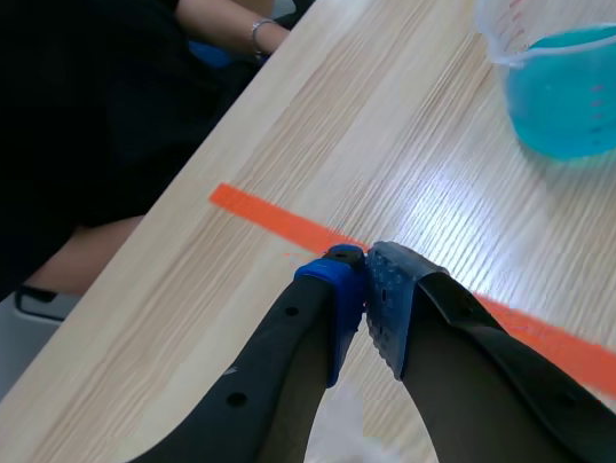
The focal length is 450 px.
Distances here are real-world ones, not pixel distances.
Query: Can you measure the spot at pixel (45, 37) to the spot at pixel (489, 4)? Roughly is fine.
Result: I get 18 inches.
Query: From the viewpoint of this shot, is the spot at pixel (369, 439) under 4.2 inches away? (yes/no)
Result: No.
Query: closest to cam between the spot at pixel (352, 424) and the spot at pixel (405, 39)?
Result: The spot at pixel (352, 424) is nearer the lens.
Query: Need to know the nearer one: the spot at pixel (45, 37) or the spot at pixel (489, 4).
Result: That would be the spot at pixel (489, 4).
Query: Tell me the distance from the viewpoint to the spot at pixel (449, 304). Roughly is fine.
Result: About 4 inches from the camera.
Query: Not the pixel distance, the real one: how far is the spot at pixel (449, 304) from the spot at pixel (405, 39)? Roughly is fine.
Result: roughly 14 inches
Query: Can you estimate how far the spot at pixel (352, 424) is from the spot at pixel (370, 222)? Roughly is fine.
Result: It's about 5 inches.
